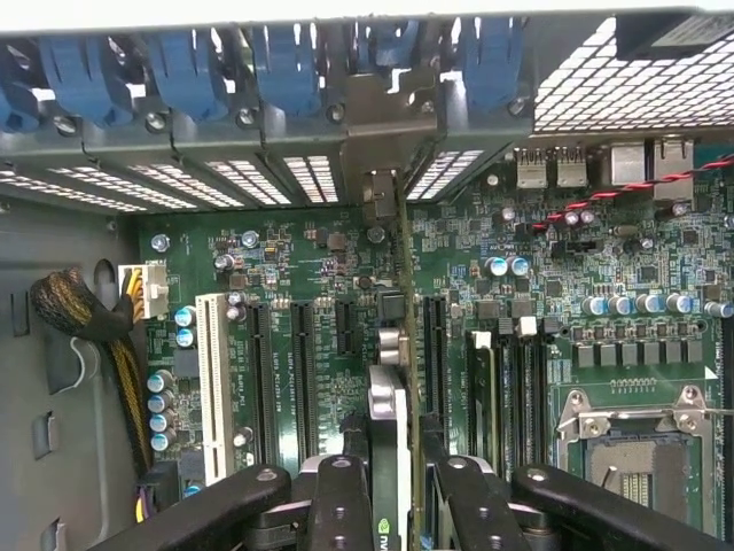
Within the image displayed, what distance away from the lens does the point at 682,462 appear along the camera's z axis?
217 mm

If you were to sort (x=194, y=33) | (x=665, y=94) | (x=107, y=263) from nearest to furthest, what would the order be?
(x=194, y=33) → (x=665, y=94) → (x=107, y=263)

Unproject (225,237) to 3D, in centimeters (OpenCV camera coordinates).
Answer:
(-6.6, -2.1, 21.2)

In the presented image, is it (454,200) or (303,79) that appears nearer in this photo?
(303,79)

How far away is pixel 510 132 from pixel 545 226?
0.318 ft

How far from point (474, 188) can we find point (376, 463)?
13.6cm

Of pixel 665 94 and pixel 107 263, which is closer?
pixel 665 94

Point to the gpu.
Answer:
(390, 425)

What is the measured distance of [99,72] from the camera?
8.7 centimetres

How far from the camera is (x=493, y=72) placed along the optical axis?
90mm

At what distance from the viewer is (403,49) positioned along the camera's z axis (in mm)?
94

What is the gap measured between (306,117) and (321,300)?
12.1 centimetres

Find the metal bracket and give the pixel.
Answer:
(382, 189)

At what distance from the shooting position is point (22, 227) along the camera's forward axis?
0.15 m

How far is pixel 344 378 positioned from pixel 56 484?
0.12 meters

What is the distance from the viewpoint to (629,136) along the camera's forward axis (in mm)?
180

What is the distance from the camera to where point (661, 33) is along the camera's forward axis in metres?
0.08

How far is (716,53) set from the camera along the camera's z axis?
4.45 inches

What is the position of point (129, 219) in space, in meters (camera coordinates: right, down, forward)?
(-0.110, -0.029, 0.209)
